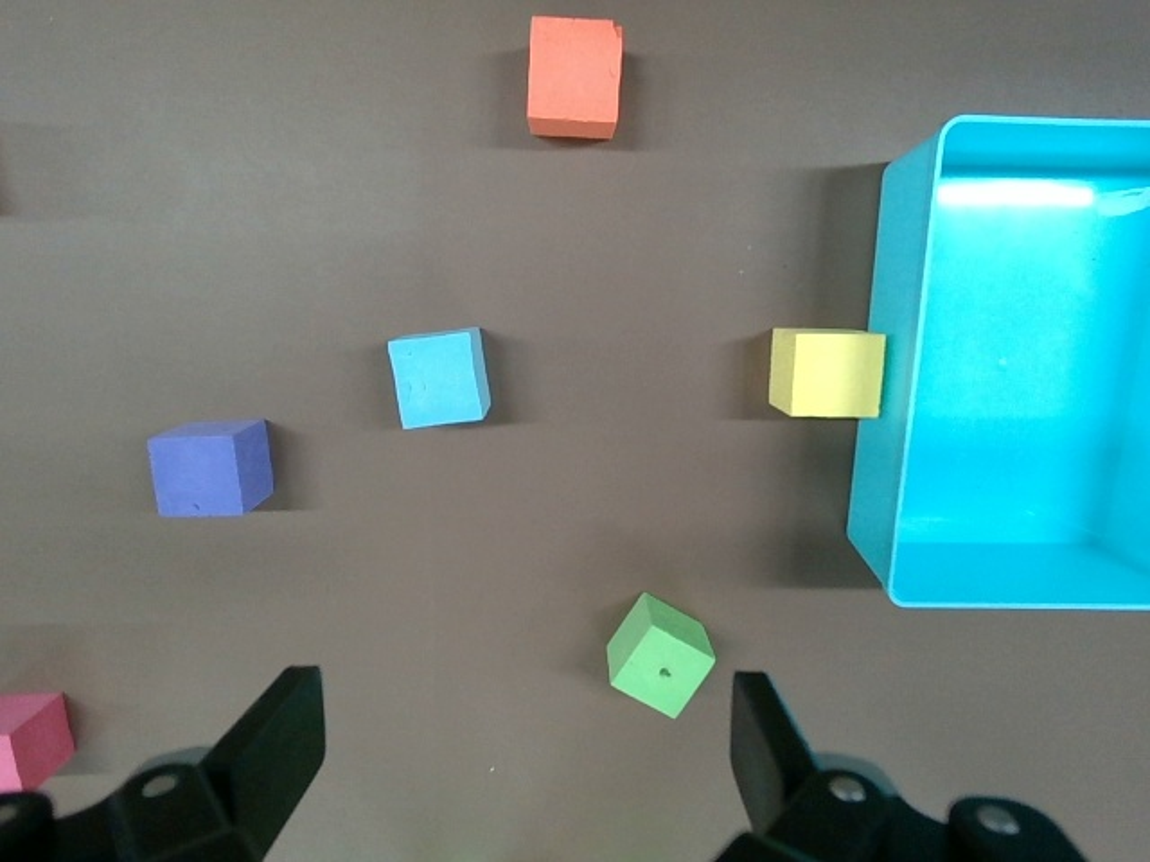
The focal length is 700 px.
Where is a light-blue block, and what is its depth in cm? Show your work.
Pixel: (437, 367)
Opposite edges: (433, 332), (447, 424)
Apparent span = √((447 - 433)² + (424 - 332)²) = 93 px
True span ≈ 6.5 cm
Depth = focal length × true span / apparent span = 700 × 6.5 / 93 = 48.9 cm
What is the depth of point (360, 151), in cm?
50.8
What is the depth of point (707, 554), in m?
0.578
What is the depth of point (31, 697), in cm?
58.7
